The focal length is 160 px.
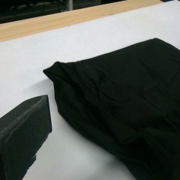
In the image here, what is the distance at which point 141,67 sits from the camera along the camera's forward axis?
0.236m

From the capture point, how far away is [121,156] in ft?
0.481

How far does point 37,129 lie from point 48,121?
11 millimetres

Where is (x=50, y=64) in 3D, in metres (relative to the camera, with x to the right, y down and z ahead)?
(-0.055, -0.037, 0.247)

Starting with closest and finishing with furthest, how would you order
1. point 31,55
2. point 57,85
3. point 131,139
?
point 131,139
point 57,85
point 31,55

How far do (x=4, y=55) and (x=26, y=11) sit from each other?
1.729 m

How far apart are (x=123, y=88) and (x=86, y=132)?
0.078m

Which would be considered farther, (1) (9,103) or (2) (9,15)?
(2) (9,15)

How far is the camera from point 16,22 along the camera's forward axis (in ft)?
1.192

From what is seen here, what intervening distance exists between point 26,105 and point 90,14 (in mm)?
398

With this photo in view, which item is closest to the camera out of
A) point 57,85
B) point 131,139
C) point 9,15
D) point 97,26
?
point 131,139

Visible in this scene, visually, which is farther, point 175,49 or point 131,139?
point 175,49

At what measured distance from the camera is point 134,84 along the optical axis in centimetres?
21.3

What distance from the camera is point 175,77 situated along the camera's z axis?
0.225 m

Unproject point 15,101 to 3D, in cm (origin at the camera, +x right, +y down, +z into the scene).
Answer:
(-8.4, 1.3, 20.1)

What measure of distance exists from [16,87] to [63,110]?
0.074m

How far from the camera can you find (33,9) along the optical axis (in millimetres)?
1768

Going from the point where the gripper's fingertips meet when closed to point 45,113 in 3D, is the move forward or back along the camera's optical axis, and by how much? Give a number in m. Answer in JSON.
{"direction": "back", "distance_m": 0.026}

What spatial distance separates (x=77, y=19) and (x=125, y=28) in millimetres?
124

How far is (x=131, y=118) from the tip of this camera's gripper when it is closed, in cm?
5.7

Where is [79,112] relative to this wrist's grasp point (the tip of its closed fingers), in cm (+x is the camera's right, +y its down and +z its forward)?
(-3.7, 1.6, 5.8)

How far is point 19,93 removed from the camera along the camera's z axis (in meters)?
0.209

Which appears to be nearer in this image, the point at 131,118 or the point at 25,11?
the point at 131,118

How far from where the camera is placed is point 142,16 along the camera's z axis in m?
0.385

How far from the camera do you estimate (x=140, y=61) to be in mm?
245

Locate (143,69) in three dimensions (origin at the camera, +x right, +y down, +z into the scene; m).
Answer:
(0.080, -0.031, 0.233)

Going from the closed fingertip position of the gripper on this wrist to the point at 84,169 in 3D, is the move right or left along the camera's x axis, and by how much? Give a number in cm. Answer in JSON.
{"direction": "left", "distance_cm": 3.2}
